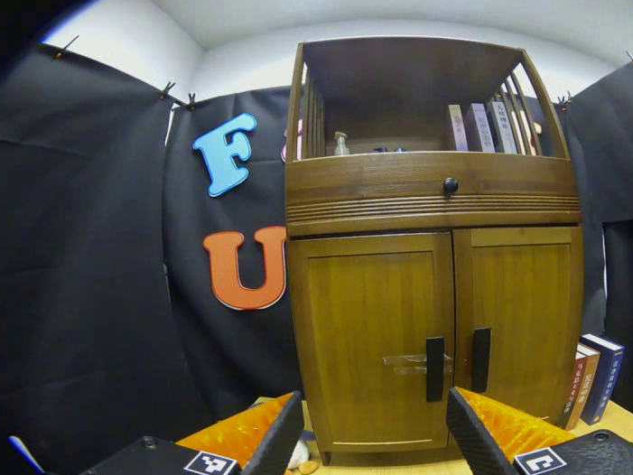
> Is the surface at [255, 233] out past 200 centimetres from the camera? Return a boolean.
False
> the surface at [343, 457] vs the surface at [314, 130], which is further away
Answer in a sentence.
From the camera's viewpoint, the farther of the surface at [343, 457] and the surface at [314, 130] is the surface at [314, 130].
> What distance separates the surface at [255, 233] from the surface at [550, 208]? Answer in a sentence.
The vector from the surface at [255, 233] to the surface at [550, 208] has a length of 85.6 centimetres.
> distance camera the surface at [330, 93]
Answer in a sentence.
The surface at [330, 93] lies at roughly 80.3 centimetres from the camera.
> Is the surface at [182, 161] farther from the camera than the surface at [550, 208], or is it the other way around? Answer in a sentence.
Comparing how far the surface at [182, 161] and the surface at [550, 208] are from the camera, the farther is the surface at [182, 161].
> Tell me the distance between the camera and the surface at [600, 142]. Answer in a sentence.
Along the camera's viewing axis, the surface at [600, 142] is 69.9 centimetres out.
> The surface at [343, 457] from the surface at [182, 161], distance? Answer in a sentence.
A string stretched from the surface at [343, 457] to the surface at [182, 161] would measure 120.5 centimetres.
